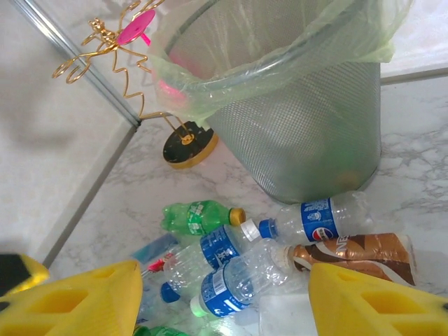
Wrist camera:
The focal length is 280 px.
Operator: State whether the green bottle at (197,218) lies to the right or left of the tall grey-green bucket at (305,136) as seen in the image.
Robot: Left
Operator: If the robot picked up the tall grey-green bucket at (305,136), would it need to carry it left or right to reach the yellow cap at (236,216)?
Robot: Left
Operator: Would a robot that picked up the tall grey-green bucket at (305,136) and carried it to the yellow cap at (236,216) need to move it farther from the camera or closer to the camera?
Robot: Farther
